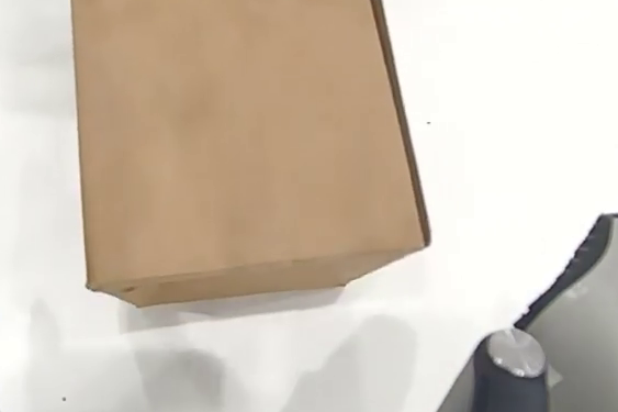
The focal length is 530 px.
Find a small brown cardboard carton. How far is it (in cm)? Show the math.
Location: (246, 156)
Edges: (77, 107), (397, 86)
Size in the image = √((397 - 77)² + (107 - 86)²) = 321 px
True size ≈ 8.0 cm
Depth = focal length · true size / size in the image = 530 · 8.0 / 321 = 13.2 cm
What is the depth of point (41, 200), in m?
0.21
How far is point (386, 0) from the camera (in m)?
0.24
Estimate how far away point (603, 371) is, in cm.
7.5
